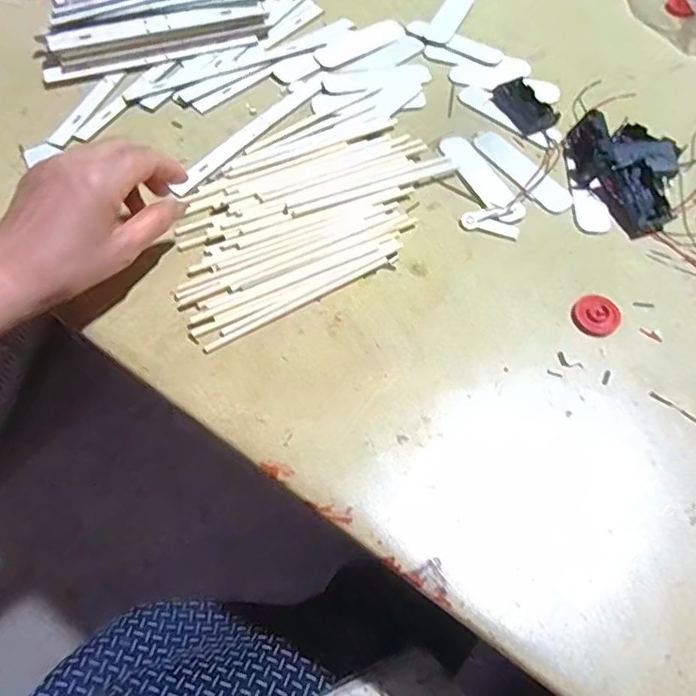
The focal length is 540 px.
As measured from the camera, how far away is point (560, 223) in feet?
1.448

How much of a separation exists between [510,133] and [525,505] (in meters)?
0.330

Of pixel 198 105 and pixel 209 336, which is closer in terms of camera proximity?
pixel 209 336

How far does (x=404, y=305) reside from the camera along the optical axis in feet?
1.314

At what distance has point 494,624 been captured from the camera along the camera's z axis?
303 millimetres

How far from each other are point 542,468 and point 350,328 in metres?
0.159

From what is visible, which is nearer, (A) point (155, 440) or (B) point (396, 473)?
(B) point (396, 473)

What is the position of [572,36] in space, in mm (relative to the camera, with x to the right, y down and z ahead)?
(236, -327, 569)

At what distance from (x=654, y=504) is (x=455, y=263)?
21.1 centimetres

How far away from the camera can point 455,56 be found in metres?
0.534

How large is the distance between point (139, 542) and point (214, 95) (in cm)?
80.0

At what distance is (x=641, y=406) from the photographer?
14.42 inches

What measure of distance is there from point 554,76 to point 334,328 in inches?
14.24

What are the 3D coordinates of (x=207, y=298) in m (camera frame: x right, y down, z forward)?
(-0.102, -0.036, 0.392)

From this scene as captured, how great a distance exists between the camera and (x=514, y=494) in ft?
1.114

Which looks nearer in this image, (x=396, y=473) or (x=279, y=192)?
(x=396, y=473)

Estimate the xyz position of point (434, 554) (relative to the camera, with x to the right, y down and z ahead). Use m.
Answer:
(0.051, 0.122, 0.319)

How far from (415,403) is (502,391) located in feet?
0.200

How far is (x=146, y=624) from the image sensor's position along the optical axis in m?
0.492

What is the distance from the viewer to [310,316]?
0.392 metres

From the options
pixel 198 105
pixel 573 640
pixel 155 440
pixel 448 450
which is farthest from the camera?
pixel 155 440

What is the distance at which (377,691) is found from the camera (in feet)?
1.330

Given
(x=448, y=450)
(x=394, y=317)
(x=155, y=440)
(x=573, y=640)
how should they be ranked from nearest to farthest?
(x=573, y=640) → (x=448, y=450) → (x=394, y=317) → (x=155, y=440)
